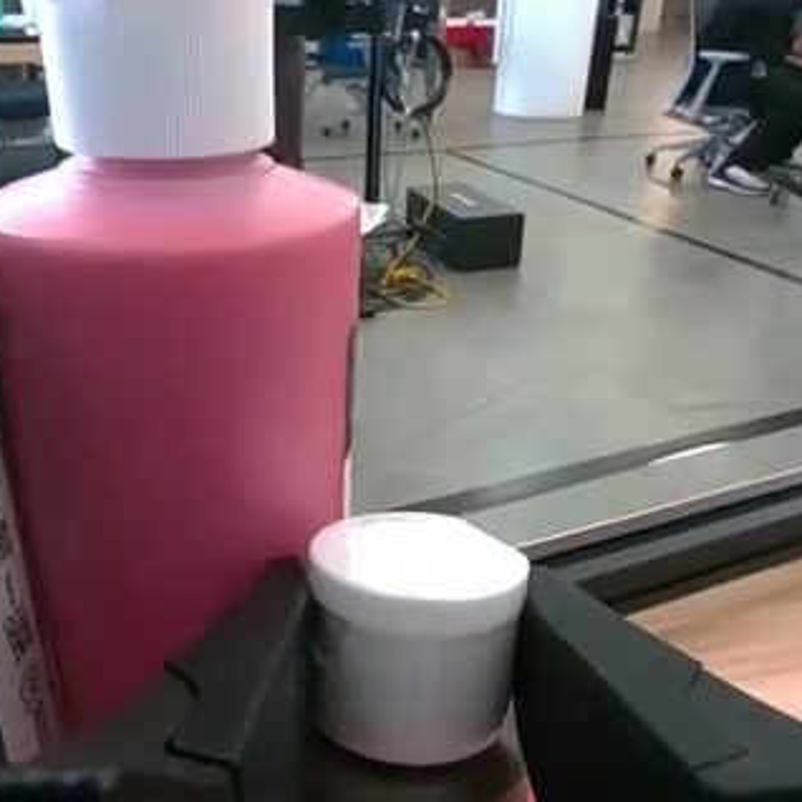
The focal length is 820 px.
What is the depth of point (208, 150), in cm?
9.1
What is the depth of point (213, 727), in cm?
6.4
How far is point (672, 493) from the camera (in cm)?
181.5
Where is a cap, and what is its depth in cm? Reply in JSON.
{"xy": [160, 59], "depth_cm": 8.5}
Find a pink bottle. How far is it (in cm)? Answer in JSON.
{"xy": [170, 250], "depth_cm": 8.5}
